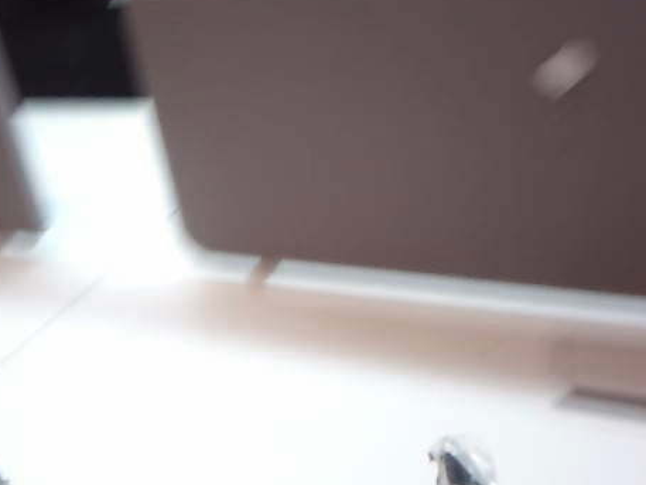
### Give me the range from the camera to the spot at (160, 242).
I'd estimate 0.838 m.

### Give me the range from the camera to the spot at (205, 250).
I'd estimate 0.755 m.

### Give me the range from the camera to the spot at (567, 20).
I'd estimate 0.514 m.

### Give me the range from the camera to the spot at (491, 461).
I'd estimate 0.484 m.

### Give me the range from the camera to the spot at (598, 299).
I'd estimate 0.655 m.

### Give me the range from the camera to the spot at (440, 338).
I'd estimate 0.617 m.

